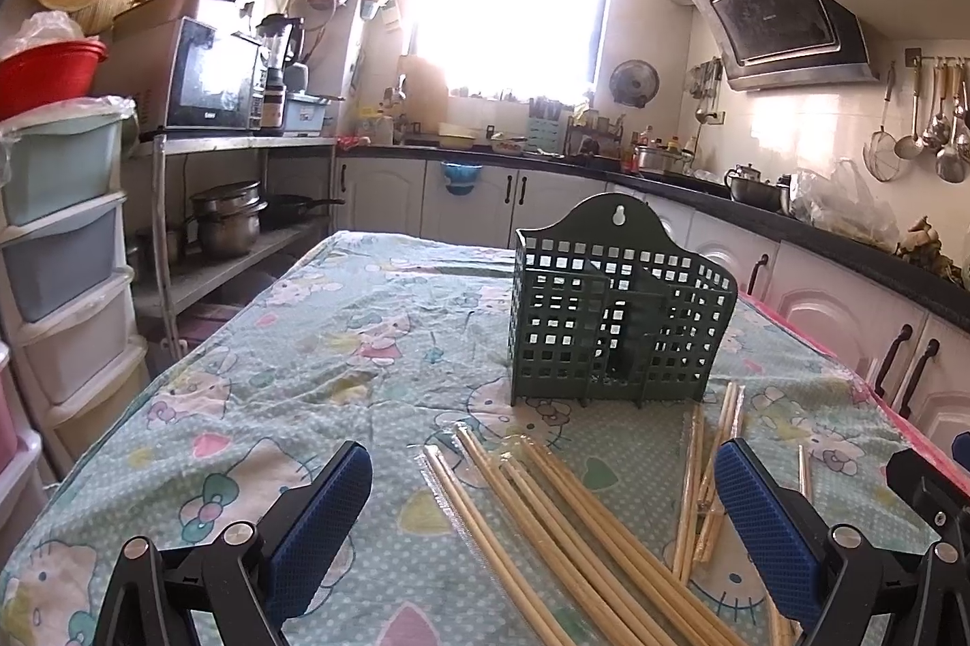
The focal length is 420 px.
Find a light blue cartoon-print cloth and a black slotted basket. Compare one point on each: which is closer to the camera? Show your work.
Light blue cartoon-print cloth: at (380, 345), depth ≈ 37.2 cm
Black slotted basket: at (614, 311), depth ≈ 32.2 cm
Comparison: 32.2 < 37.2
Closer to the camera: black slotted basket
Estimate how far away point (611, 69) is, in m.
2.07
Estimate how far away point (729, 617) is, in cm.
16.2
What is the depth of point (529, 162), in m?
1.75
